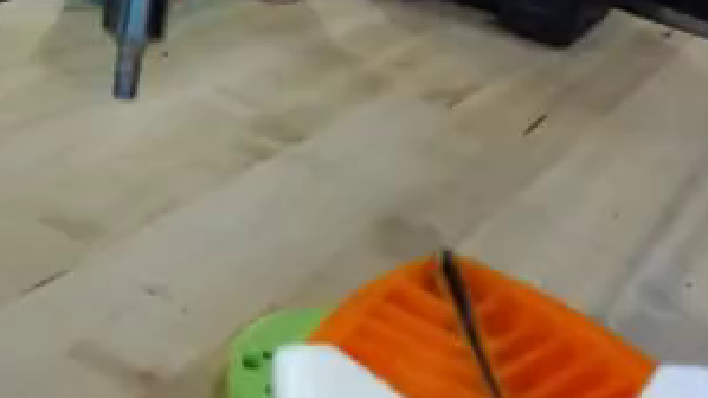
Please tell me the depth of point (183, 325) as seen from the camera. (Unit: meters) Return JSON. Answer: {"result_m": 0.418}
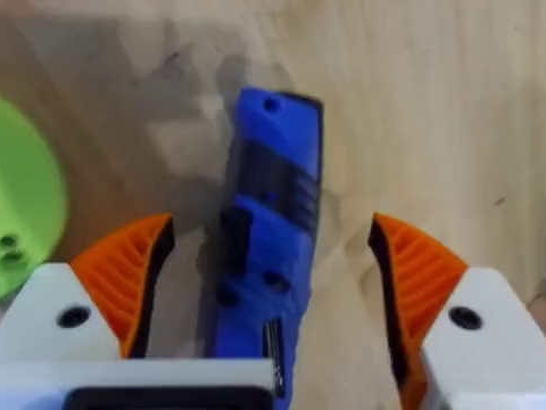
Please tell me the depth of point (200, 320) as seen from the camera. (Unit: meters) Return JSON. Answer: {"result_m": 0.238}
